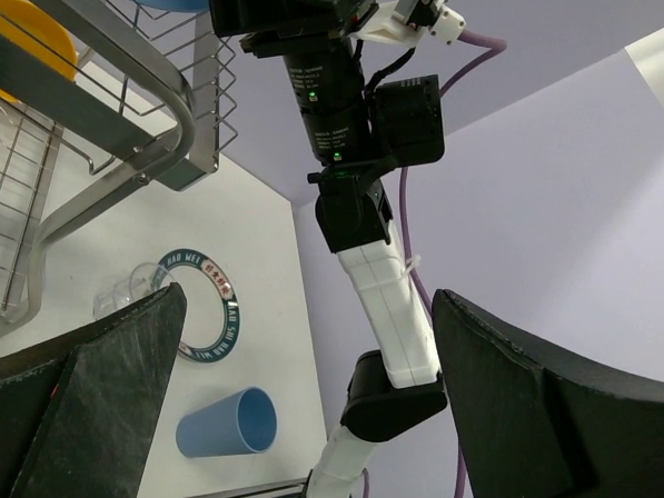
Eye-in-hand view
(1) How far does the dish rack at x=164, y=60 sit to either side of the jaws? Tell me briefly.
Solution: About 0.07 m left, I think.
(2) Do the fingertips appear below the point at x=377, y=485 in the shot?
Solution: No.
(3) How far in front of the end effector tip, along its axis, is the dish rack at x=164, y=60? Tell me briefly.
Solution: 0.12 m ahead.
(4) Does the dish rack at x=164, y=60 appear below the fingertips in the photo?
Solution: No.
